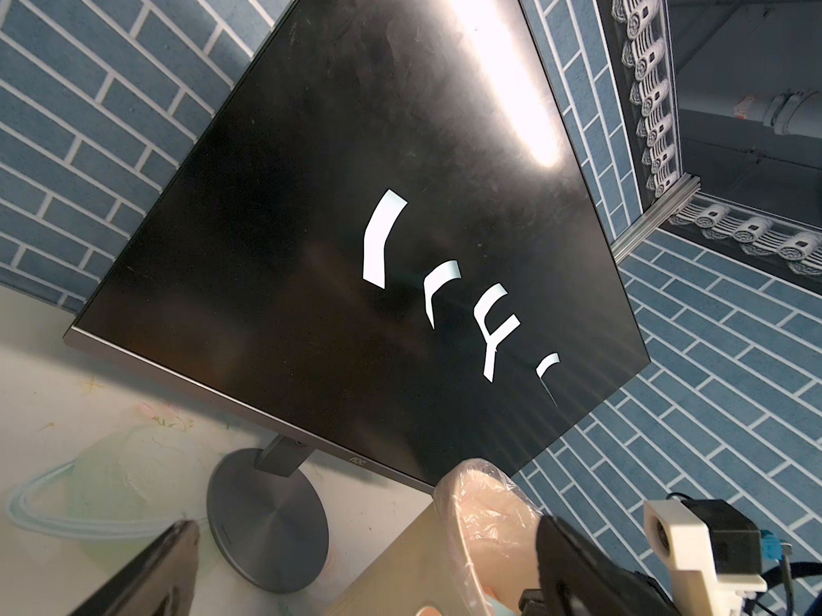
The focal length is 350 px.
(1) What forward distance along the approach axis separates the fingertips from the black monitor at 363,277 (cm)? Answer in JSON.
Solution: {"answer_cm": 21.6}
